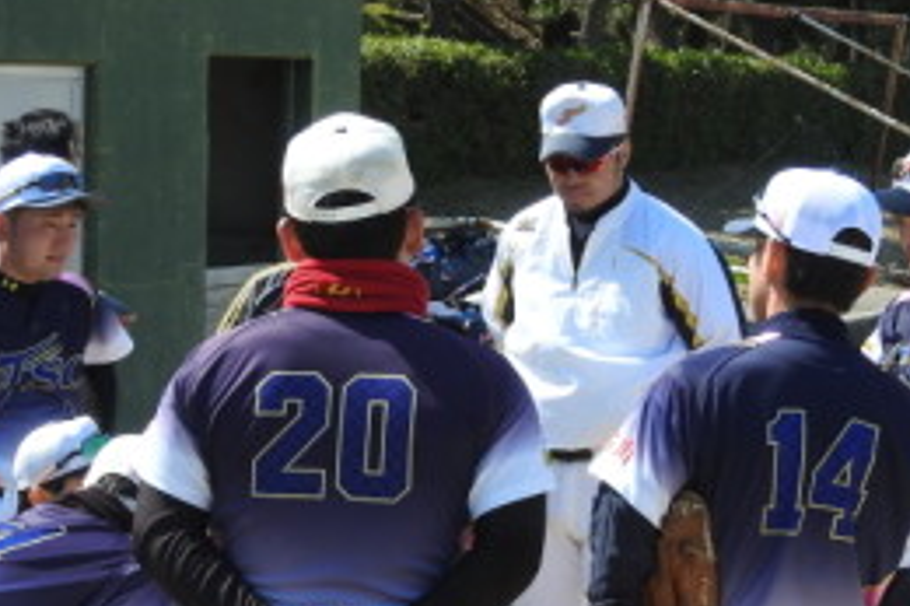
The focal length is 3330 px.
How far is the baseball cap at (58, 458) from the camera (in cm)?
690.0
